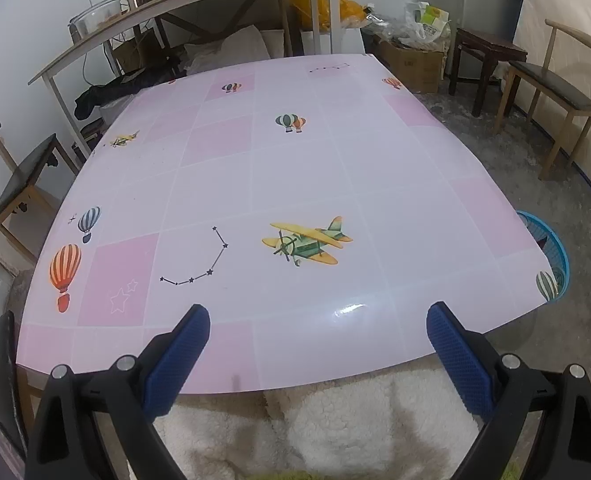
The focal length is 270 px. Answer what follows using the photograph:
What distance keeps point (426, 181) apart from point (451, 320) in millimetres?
198

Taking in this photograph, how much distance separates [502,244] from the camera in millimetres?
193

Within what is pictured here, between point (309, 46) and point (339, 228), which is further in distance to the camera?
point (309, 46)

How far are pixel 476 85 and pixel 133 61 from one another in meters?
2.233

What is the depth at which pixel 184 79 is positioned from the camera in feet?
1.850

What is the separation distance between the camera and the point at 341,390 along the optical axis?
158 mm

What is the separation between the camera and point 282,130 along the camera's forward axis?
13.05 inches

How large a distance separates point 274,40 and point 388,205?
1329 millimetres

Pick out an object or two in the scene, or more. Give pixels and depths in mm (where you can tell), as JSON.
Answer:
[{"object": "pink patterned table", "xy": [274, 172], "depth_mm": 283}, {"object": "shelf table", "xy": [175, 3]}]

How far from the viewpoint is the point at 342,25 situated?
1.271 metres

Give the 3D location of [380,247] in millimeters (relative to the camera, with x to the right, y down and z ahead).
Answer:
(68, 6, 211)

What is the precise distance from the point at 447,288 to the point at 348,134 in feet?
0.708

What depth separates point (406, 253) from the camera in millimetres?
204

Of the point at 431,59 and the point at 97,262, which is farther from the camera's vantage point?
the point at 431,59

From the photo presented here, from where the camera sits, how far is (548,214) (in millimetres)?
714

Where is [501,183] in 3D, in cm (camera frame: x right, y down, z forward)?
(81.2, -22.3, 83.6)

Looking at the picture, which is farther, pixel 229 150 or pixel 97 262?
pixel 229 150

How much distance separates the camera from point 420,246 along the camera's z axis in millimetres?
205
